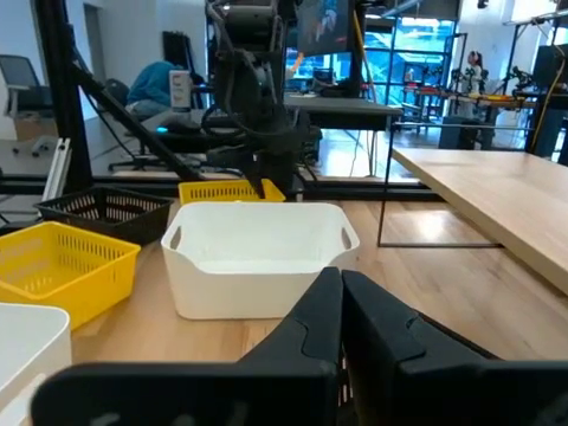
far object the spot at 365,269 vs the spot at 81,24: The spot at 81,24
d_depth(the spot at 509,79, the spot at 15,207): 2754 mm
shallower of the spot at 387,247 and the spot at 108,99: The spot at 387,247
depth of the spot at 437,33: 3809 mm
